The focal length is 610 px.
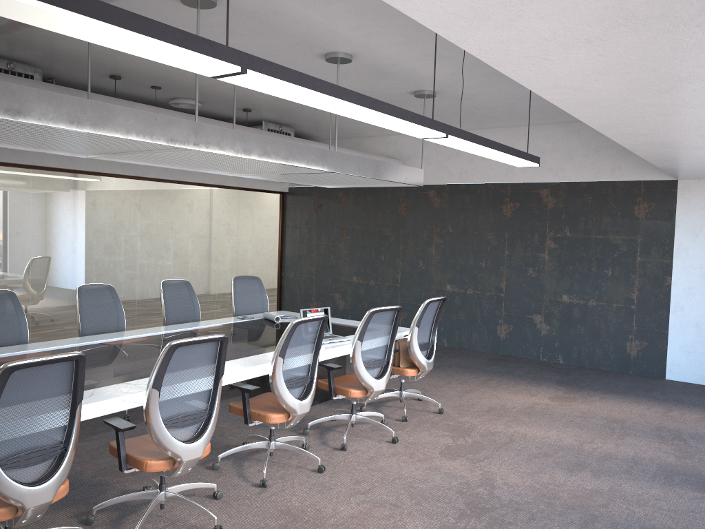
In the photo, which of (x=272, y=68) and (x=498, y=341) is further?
(x=498, y=341)

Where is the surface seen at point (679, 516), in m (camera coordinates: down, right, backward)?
(1.62, 2.10, -3.93)

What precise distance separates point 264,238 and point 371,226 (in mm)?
2093

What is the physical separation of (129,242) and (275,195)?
126 inches

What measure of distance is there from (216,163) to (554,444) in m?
3.80

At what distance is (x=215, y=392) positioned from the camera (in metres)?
3.60

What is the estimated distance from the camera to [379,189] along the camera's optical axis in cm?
1026

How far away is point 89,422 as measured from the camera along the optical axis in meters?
5.38

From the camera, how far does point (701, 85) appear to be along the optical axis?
9.89 ft

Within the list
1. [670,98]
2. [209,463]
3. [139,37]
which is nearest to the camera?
[139,37]

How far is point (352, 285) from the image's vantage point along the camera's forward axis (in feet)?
34.9

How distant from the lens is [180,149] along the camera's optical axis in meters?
4.38

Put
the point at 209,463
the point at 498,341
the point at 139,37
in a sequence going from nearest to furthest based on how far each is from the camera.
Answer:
the point at 139,37 → the point at 209,463 → the point at 498,341

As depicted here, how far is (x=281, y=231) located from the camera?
1149 centimetres

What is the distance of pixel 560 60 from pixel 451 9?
2.65 feet

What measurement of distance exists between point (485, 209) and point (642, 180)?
7.18ft

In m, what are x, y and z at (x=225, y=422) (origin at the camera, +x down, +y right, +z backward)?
(1.42, -1.15, -5.51)

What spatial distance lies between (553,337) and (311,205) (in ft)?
15.9

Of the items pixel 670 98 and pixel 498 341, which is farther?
pixel 498 341

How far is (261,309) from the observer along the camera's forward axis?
748cm

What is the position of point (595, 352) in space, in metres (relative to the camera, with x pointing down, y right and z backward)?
(1.20, 3.31, -8.32)

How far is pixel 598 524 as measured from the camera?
3.78m

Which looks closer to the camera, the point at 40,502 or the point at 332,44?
the point at 40,502
